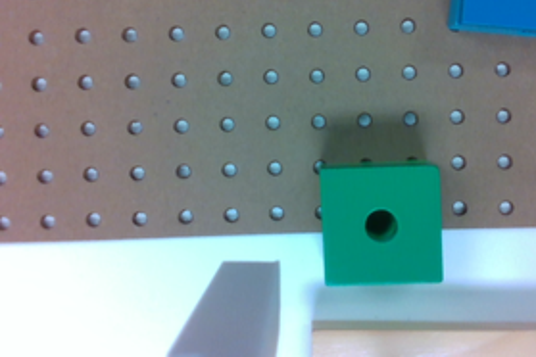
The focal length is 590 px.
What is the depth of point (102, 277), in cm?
32.2
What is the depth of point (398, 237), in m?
0.288
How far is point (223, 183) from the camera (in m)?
0.317
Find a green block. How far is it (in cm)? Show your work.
Location: (381, 208)
Endpoints: (379, 165), (384, 282)
Span in the image = √((384 − 379)² + (282 − 165)²) = 117 px
Real span ≈ 5.8 cm
Distance from the camera = focal length × real span ÷ span in the image = 590 × 5.8 ÷ 117 = 29.2 cm
